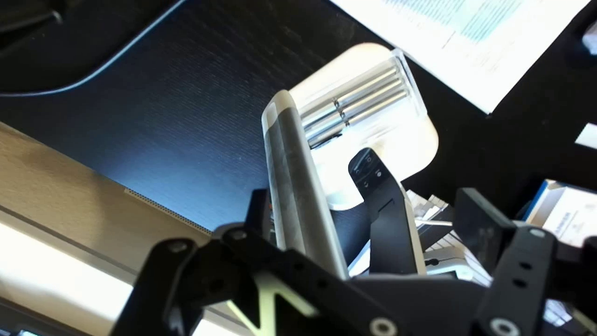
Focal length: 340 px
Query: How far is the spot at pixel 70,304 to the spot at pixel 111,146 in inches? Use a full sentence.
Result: The vector from the spot at pixel 70,304 to the spot at pixel 111,146 has a length of 9.8 inches.
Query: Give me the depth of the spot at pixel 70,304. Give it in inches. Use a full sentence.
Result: The camera sees the spot at pixel 70,304 at a depth of 19.6 inches.
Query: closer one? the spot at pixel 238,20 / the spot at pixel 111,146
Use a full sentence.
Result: Of the spot at pixel 238,20 and the spot at pixel 111,146, the camera is closer to the spot at pixel 238,20.
